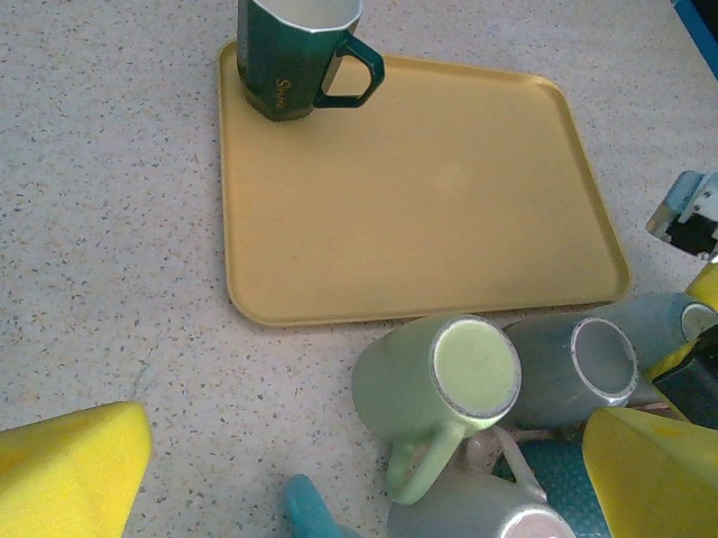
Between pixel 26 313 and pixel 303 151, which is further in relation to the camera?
pixel 303 151

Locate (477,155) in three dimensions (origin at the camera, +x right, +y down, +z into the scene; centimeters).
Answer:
(11.8, -11.3, 43.6)

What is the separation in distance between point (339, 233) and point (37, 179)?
0.220 m

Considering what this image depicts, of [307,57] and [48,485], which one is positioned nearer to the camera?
[48,485]

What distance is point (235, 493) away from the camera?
272mm

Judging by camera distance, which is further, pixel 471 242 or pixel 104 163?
pixel 471 242

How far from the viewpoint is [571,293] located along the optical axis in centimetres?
40.8

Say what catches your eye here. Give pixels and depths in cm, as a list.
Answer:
- upside-down green mug (449,380): 23.1 cm

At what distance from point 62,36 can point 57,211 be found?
0.526 feet

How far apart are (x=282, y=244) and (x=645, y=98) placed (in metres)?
0.536

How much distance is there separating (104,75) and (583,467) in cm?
45.2

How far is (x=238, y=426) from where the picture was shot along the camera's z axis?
286 millimetres

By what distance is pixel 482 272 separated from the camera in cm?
38.6

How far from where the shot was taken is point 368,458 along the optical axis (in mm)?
303

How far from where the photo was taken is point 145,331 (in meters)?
0.291

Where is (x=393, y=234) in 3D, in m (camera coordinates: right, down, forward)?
(0.029, -0.029, 0.373)

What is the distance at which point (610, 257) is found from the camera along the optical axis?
1.438 ft

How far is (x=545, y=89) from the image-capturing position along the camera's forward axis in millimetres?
501
